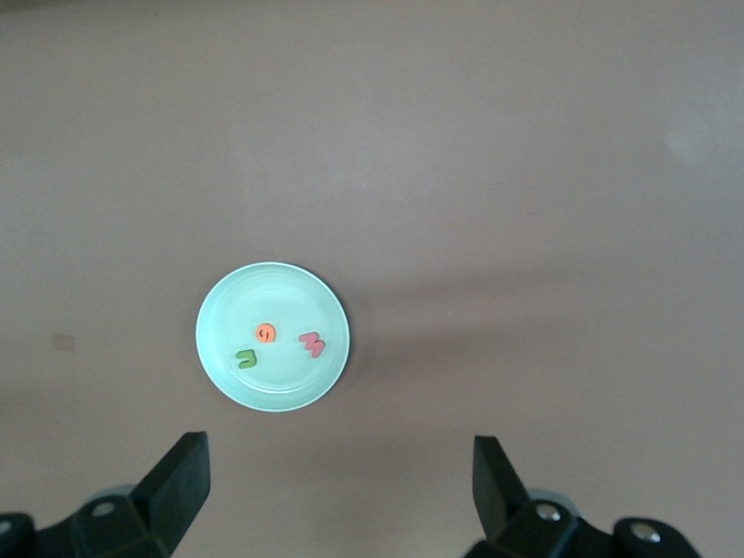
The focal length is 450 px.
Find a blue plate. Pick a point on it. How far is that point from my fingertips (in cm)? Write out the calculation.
Where the fingertips would meet: at (345, 444), depth ≈ 16.4 cm
Blue plate: at (272, 326), depth ≈ 59.7 cm
Forward = object depth − fingertip depth = 59.7 − 16.4 = 43.3 cm
Right of the fingertips ≈ -12.5 cm
Down from the fingertips ≈ 0.0 cm
Total distance = √(forward² + right² + down²) = √(43.3² + (-12.5)² + 0.0²) = 45.1 cm
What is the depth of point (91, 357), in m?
0.62
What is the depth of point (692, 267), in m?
0.58
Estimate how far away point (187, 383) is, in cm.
61.8
